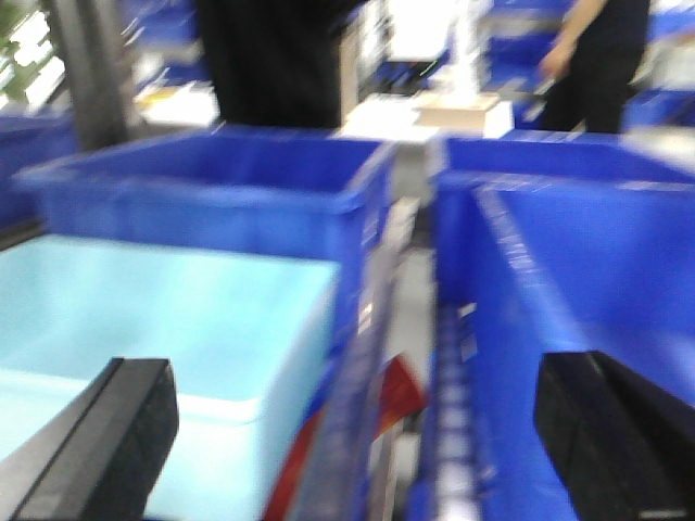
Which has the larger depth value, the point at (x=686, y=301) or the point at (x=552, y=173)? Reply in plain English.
The point at (x=552, y=173).
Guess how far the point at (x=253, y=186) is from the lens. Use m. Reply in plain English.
0.96 m, roughly.
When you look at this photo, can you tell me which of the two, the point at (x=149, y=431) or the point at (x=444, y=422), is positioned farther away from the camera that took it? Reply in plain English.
The farther one is the point at (x=444, y=422).
